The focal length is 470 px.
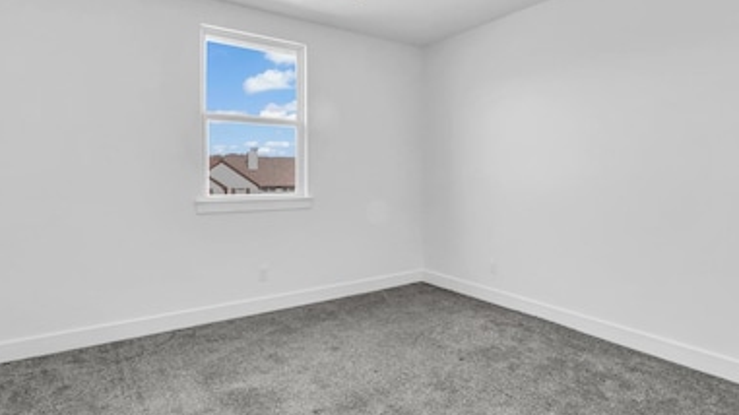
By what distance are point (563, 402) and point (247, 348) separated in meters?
2.16

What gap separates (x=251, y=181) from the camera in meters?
4.34

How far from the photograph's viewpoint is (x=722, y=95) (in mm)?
2352

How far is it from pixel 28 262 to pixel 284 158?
188 centimetres

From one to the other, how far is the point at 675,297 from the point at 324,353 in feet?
7.61

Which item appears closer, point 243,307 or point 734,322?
point 734,322

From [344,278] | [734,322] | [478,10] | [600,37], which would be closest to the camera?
[734,322]

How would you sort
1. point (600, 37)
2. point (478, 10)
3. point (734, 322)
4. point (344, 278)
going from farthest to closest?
point (344, 278)
point (478, 10)
point (600, 37)
point (734, 322)

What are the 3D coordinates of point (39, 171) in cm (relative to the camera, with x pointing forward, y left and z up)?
(355, 209, 25)

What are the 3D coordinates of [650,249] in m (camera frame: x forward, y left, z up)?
(2.80, -1.87, -0.28)

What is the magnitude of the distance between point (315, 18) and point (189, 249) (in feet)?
7.30

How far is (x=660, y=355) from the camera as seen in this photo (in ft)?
9.01

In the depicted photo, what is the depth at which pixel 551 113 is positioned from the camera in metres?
3.51

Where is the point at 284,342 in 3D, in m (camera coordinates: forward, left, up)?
(3.57, 0.56, -0.96)

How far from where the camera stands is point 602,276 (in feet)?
10.3

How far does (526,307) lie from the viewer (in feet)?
12.5

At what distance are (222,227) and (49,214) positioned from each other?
1.08 metres

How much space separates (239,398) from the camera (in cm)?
274

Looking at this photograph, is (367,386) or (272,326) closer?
(367,386)

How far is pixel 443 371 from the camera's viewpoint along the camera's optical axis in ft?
9.36

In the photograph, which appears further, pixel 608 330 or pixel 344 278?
pixel 344 278

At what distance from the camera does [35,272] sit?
356cm

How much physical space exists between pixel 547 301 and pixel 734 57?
2.20 m
